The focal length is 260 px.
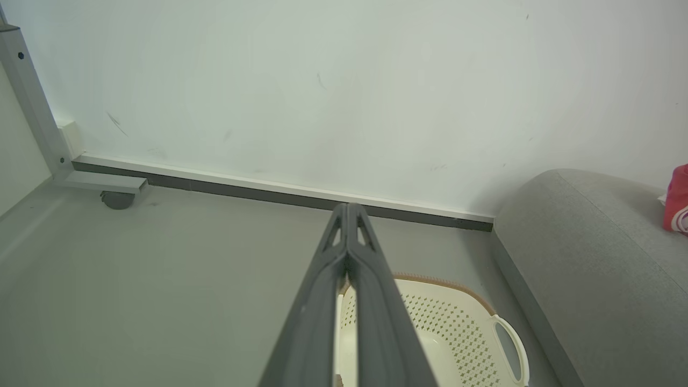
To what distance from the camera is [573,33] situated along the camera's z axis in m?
0.561

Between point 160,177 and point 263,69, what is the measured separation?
1.371 feet

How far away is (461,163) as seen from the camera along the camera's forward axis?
0.750m

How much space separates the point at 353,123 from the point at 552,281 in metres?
0.581

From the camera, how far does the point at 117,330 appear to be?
44.4 cm

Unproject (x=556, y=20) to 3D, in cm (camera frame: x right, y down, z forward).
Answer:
(46.7, -40.8, 54.6)

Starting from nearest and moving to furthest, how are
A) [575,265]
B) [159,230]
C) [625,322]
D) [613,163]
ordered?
1. [625,322]
2. [575,265]
3. [159,230]
4. [613,163]

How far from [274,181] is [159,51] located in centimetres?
38.8

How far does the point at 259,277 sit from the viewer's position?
0.590 metres

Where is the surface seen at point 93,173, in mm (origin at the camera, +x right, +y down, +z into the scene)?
(-612, -74, 602)

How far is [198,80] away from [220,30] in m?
0.120

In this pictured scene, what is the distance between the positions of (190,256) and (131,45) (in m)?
0.469

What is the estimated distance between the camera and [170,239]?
60.6cm

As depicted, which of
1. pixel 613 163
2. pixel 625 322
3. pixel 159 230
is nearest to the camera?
pixel 625 322

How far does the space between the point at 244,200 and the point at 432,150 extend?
21.79 inches

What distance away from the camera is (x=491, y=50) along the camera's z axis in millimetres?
578

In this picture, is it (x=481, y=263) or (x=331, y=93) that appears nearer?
(x=331, y=93)

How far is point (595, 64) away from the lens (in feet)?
1.979

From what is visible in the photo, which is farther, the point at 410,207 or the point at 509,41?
the point at 410,207

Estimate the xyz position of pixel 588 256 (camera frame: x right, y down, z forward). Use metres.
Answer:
(0.483, 0.103, 0.495)

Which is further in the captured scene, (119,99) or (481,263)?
(481,263)

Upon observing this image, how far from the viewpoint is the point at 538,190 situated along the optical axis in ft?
2.114

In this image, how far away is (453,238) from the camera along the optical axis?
0.851m
